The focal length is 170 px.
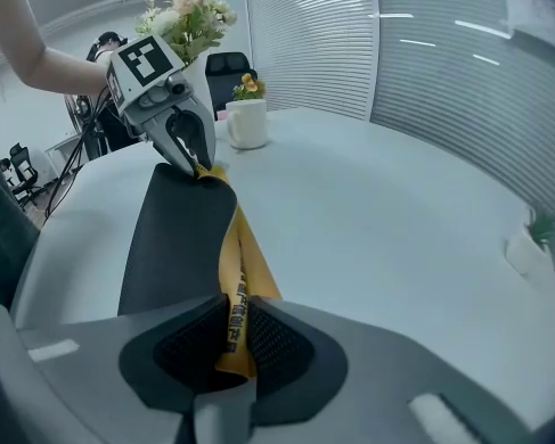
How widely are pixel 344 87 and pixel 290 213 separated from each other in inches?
37.16

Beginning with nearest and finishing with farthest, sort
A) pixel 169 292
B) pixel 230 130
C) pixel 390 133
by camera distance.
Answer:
pixel 169 292 < pixel 230 130 < pixel 390 133

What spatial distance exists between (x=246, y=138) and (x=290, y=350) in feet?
1.107

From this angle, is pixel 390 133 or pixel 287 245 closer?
pixel 287 245

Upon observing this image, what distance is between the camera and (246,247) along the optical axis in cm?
15.4

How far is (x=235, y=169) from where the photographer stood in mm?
270

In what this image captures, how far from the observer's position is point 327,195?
221 millimetres

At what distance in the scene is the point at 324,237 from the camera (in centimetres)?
16.8

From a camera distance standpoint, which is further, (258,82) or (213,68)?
(213,68)

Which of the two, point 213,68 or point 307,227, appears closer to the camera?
point 307,227

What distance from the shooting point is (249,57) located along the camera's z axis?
1.124m

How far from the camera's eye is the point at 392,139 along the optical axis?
43.9 cm

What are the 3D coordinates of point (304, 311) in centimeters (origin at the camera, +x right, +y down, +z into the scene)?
(1.5, 4.7, 8.6)

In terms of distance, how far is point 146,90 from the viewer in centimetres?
13.0

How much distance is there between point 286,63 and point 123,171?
123.4 centimetres

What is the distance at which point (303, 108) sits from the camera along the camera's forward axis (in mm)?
752

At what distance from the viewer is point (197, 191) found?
0.200m

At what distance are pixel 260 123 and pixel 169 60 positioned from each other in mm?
200

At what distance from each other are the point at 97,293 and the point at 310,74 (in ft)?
4.159

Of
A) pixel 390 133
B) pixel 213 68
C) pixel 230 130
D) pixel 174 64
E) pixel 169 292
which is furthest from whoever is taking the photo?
pixel 213 68

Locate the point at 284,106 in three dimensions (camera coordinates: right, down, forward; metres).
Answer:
(0.080, -0.862, 1.152)

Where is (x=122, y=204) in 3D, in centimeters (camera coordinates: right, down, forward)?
(-22.9, -2.5, 19.2)
